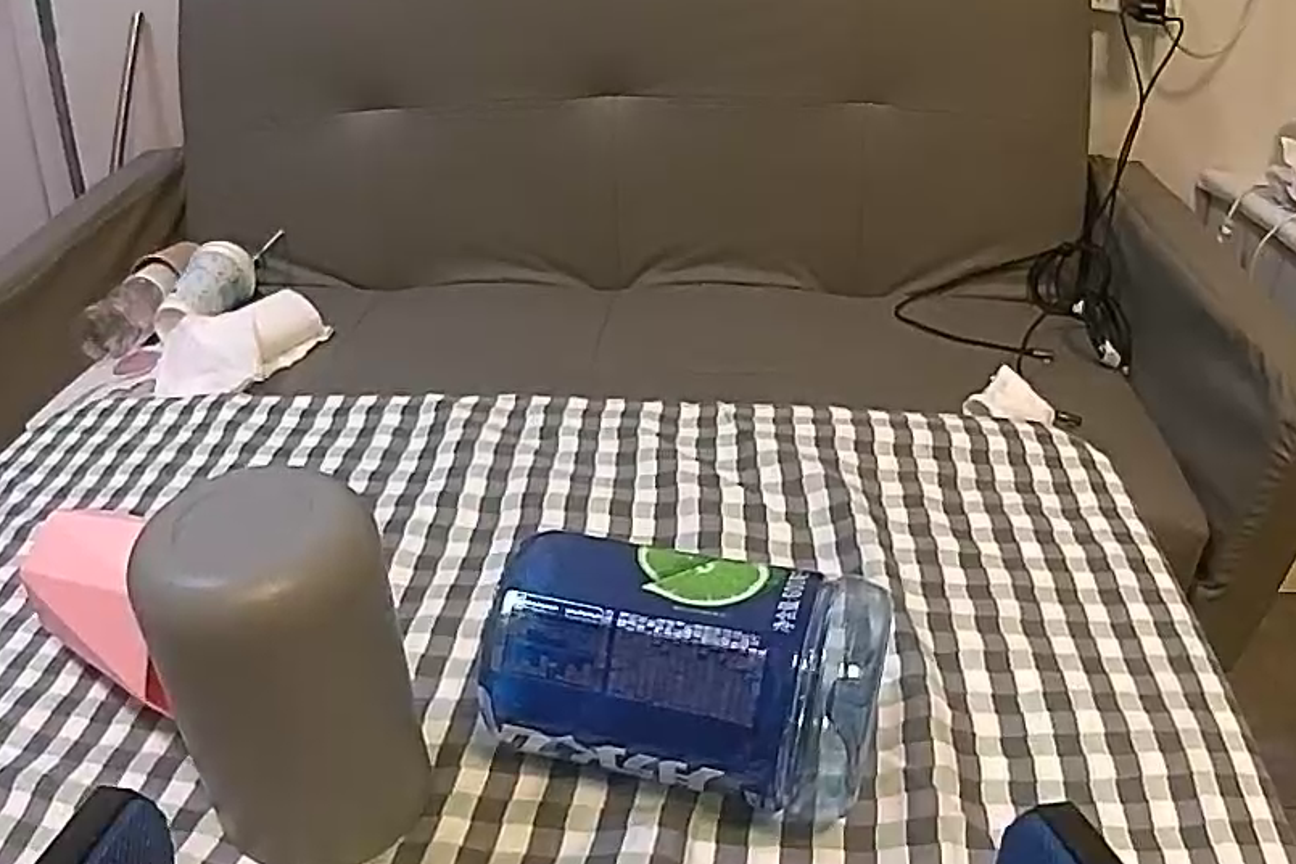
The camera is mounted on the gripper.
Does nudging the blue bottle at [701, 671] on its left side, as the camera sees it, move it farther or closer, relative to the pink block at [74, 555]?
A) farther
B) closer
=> A
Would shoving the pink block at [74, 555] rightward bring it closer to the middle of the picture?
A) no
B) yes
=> B
